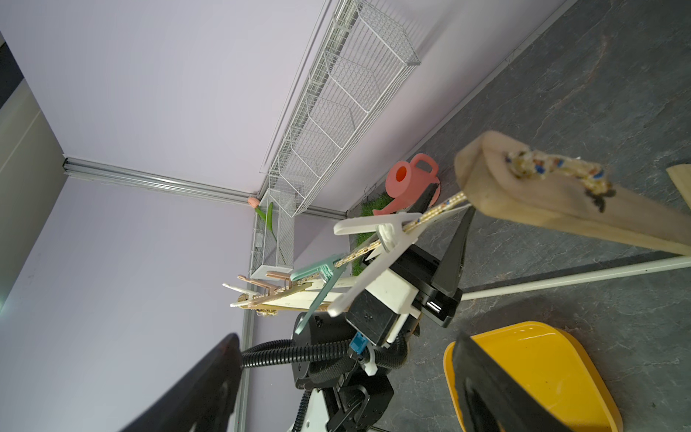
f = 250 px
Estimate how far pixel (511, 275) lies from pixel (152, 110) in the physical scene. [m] Just about 0.901 metres.
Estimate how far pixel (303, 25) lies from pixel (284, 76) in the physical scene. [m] Just about 0.117 metres.
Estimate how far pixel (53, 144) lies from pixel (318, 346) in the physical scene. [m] Just about 0.964 metres.
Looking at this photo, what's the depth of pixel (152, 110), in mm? The camera is 621 millimetres from pixel (152, 110).
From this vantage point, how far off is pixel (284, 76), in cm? Roughly 56.8 centimetres.
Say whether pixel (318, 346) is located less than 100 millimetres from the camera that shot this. No
